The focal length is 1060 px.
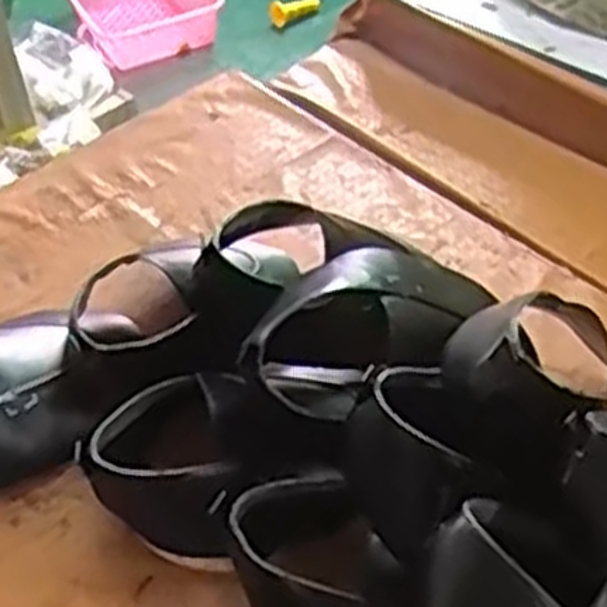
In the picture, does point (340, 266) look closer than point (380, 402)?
No

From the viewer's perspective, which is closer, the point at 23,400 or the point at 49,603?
the point at 49,603

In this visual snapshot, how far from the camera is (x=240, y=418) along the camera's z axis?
0.77m

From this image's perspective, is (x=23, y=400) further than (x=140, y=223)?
No

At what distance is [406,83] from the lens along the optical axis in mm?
1224

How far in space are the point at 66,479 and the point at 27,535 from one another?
0.188ft

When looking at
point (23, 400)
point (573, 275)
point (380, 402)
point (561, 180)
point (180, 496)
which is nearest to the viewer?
point (380, 402)

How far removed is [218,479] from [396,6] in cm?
71.8

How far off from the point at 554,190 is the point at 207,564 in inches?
20.60

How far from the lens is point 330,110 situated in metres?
1.18

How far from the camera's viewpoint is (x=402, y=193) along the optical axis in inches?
41.19

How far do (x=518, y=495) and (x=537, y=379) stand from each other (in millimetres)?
70

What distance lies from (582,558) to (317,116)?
677mm

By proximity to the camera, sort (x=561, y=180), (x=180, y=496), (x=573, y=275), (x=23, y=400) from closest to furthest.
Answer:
(x=180, y=496) → (x=23, y=400) → (x=573, y=275) → (x=561, y=180)

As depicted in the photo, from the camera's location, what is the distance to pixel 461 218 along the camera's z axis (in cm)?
101.8

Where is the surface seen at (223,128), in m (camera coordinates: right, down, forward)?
(-0.087, -0.189, 1.147)

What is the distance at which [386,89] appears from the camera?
123.2 cm

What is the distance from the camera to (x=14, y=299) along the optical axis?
96.9 centimetres

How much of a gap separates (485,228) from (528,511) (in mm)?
429

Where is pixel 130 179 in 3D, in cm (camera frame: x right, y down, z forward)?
(-17.8, -12.7, 109.1)

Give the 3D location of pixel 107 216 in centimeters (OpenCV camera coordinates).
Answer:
(-19.4, -8.7, 105.4)

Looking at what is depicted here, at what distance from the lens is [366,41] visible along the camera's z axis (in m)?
1.26

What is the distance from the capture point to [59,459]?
832mm
